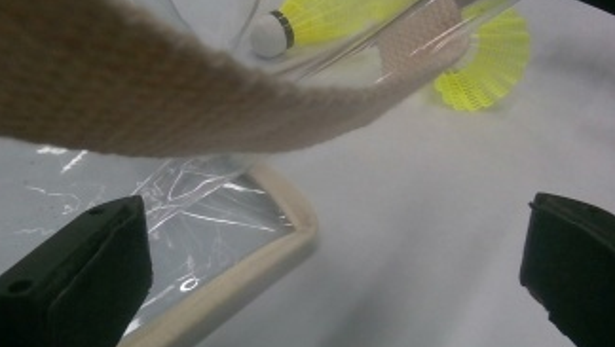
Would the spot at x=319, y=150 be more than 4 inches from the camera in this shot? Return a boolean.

true

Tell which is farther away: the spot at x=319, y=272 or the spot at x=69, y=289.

the spot at x=319, y=272

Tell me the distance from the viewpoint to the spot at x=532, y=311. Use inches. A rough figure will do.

approximately 7 inches

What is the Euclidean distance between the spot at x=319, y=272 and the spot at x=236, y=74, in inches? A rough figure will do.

approximately 5 inches

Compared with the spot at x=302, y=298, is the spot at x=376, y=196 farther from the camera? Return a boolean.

true

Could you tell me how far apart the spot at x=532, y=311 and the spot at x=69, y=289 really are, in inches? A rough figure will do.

approximately 7 inches

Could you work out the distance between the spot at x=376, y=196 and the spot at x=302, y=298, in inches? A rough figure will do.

approximately 3 inches

